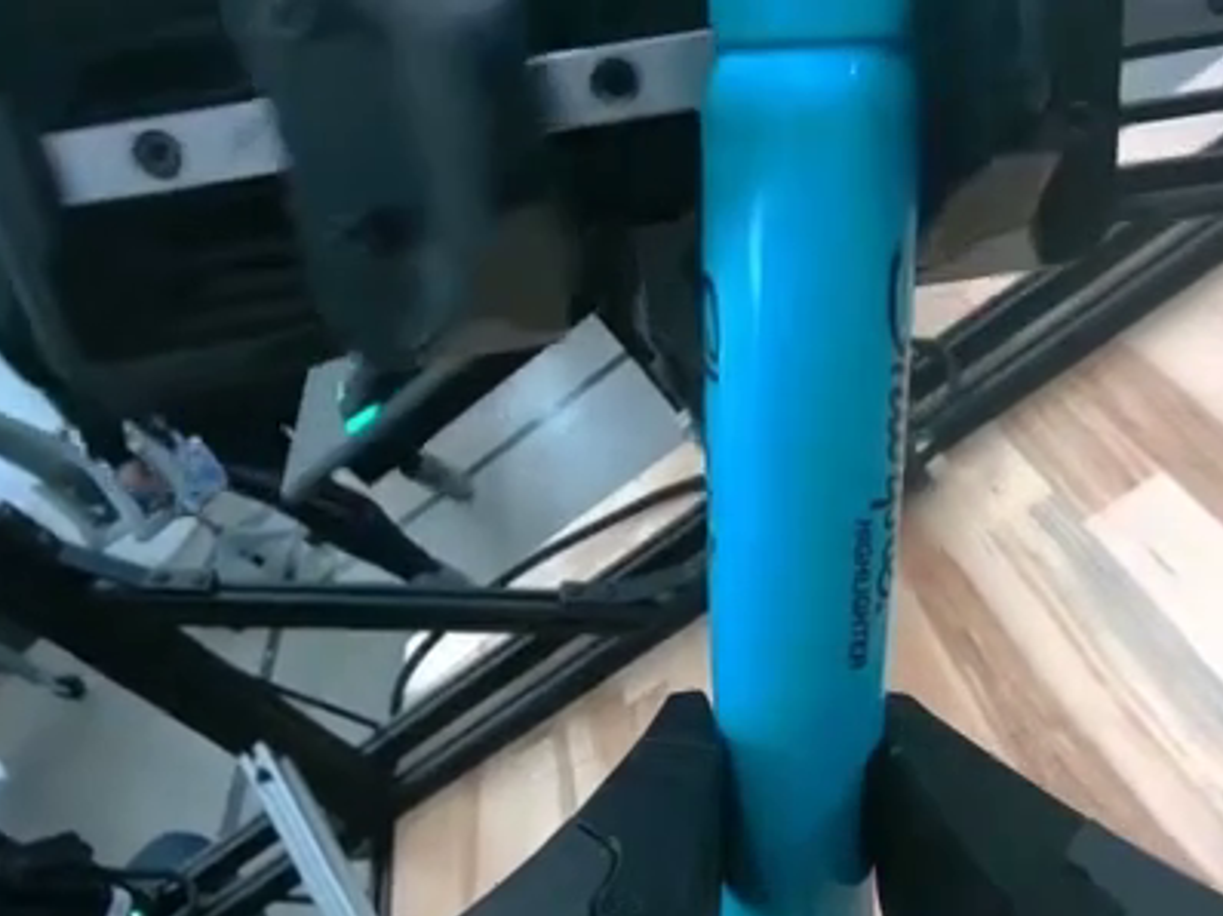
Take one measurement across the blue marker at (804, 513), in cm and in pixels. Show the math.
Physical size ≈ 1.6 cm
Edge pixels: (711, 513), (895, 513)
Size in pixels = 895 − 711 = 184 px
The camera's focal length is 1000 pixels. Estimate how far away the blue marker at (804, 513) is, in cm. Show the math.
Depth = focal length × physical size ÷ size in pixels = 1000 × 1.6 ÷ 184 = 8.7 cm
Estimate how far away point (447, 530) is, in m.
2.704
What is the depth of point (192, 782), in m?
2.581
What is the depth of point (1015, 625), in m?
0.462
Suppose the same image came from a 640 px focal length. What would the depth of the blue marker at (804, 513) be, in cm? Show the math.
Depth = focal length × physical size ÷ size in pixels = 640 × 1.6 ÷ 184 = 5.6 cm
